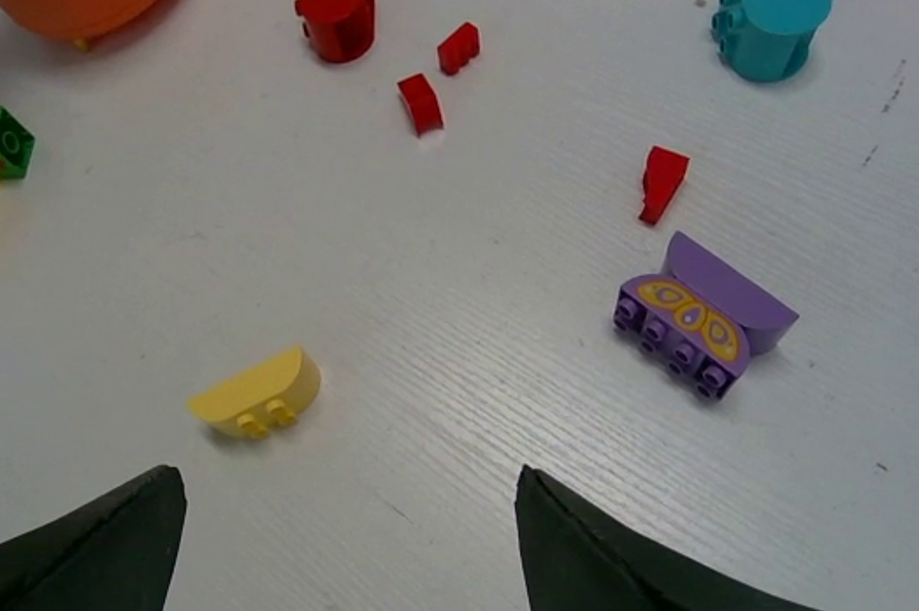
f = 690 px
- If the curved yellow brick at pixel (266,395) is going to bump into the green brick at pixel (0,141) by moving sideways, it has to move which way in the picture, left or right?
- left
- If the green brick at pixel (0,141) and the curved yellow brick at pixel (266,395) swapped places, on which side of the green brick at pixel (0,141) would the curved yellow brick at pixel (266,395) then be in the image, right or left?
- left
